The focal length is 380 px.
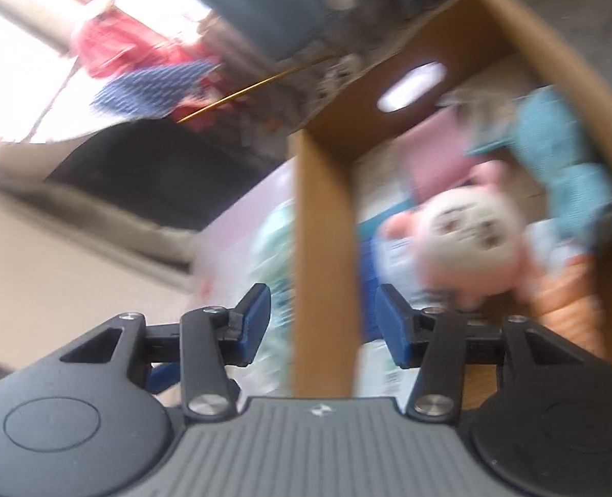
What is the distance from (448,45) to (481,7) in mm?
58

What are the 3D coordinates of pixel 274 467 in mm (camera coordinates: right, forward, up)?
(-4, 45, -29)

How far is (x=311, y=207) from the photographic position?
1.276ft

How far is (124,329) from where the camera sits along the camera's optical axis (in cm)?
8.4

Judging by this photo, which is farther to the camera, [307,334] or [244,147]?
[244,147]

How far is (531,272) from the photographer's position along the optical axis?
0.780 ft

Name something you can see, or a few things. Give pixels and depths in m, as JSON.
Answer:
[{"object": "blue towel", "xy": [570, 159], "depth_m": 0.218}, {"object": "orange striped cloth", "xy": [572, 306], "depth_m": 0.195}, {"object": "cardboard box", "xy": [321, 219], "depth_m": 0.393}, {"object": "pink plush doll", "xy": [464, 234], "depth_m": 0.250}]

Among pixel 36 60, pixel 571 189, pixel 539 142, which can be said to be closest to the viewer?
pixel 571 189

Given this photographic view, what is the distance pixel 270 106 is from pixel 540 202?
1.614m

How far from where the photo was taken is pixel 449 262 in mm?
259

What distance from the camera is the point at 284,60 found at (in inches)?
60.73

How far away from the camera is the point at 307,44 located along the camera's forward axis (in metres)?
1.395

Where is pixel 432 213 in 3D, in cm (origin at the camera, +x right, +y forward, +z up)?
(9.3, 27.1, 2.4)

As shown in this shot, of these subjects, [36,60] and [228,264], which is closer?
[228,264]

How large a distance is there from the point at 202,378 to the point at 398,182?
0.368m

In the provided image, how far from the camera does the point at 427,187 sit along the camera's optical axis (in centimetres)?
36.0

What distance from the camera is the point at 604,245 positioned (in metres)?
0.188

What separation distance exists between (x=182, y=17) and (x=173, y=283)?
3.974 ft
